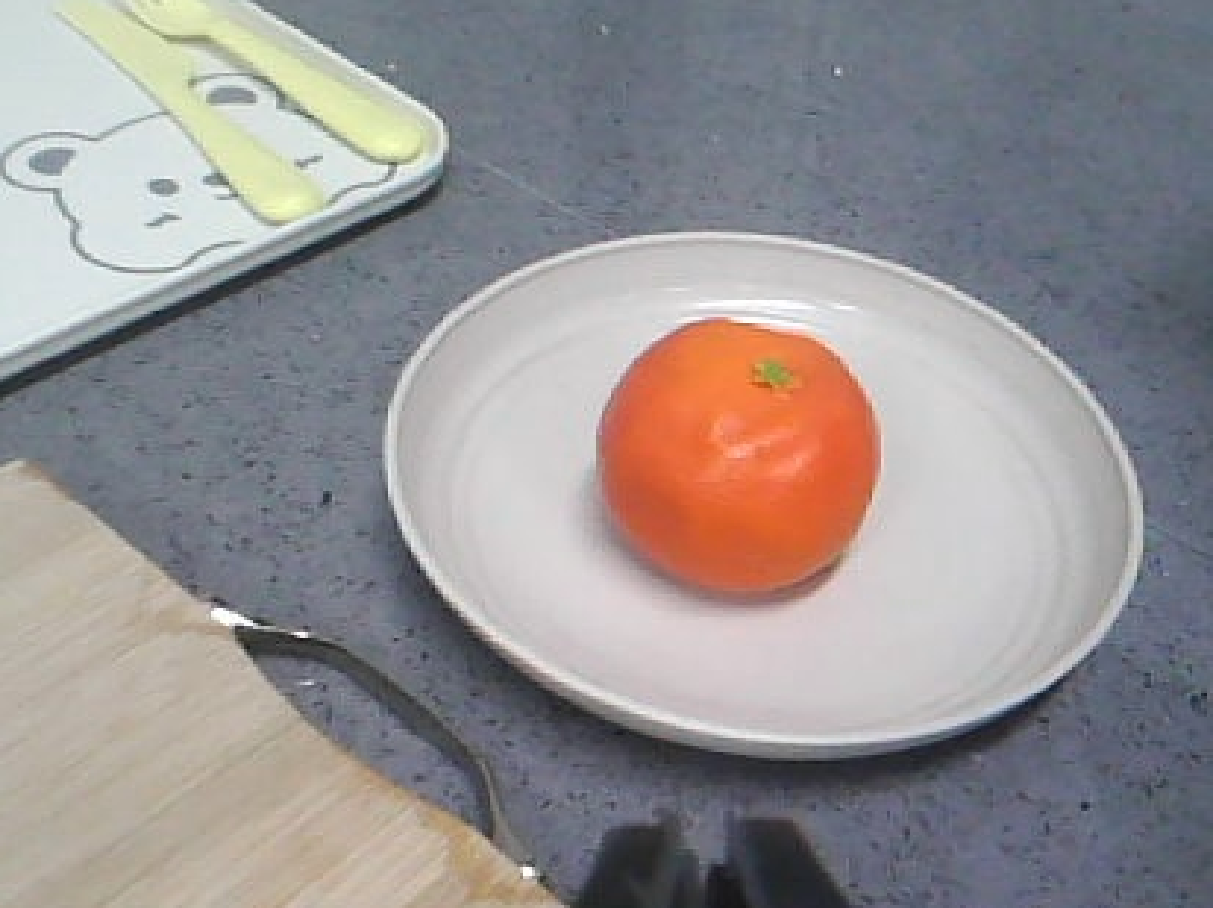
Question: Looking at the orange at pixel (741,439), how wide is it? Measure in cm. Format: JSON
Answer: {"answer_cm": 7}

Question: Checking: how far is the plate at pixel (988,565) from my camera right now? Measure in cm. Format: JSON
Answer: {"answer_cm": 39}

Question: Need depth of the orange at pixel (741,439) from the camera. Measure in cm. Format: JSON
Answer: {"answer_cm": 34}

